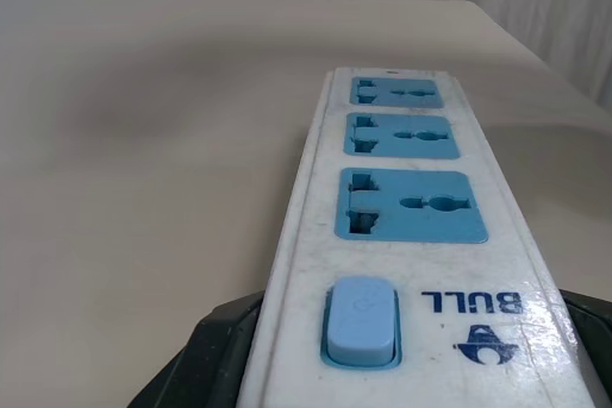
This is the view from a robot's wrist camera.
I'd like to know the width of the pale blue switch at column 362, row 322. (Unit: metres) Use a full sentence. To fit around the pale blue switch at column 362, row 322, the fingers should spread 0.011 m.
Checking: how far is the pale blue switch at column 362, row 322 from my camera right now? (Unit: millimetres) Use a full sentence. The distance between the lens and the pale blue switch at column 362, row 322 is 76 mm.
